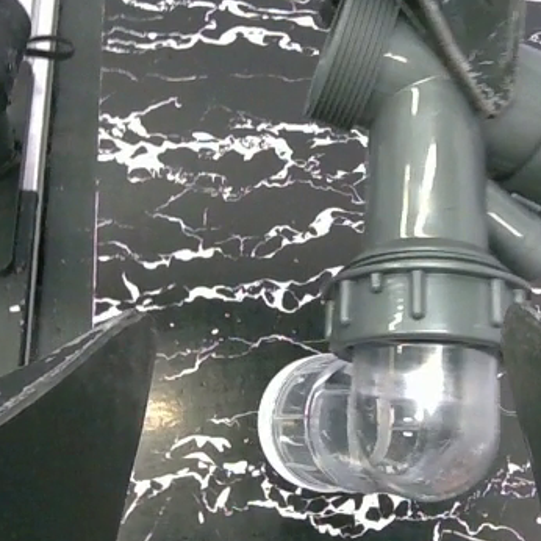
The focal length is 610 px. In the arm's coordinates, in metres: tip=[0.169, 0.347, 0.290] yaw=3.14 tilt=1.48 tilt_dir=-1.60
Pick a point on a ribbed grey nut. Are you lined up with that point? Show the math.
Ribbed grey nut: at (427, 311)
Going straight down, the gripper lands at: (220, 521)
Error right in the picture ≈ 0.035 m
Error up in the picture ≈ 0.015 m
Picture right, in the arm's axes = (cos(yaw), sin(yaw)) = (cos(3.14), sin(3.14)) = (-1.000, 0.002)
Picture up, in the arm's axes = (-sin(yaw), cos(yaw)) = (-0.002, -1.000)
Move = error right * picture right + error up * picture up = 0.035 * (-1.000, 0.002) + 0.015 * (-0.002, -1.000) = (-0.035, -0.015) m
Target = tip + move = (0.169, 0.347) + (-0.035, -0.015) = (0.134, 0.332) m
Distance to move = sqrt((-0.035)^2 + (-0.015)^2) = 0.038 m
Lined up (within 0.02 m)? 0.038 >= 0.02, so no
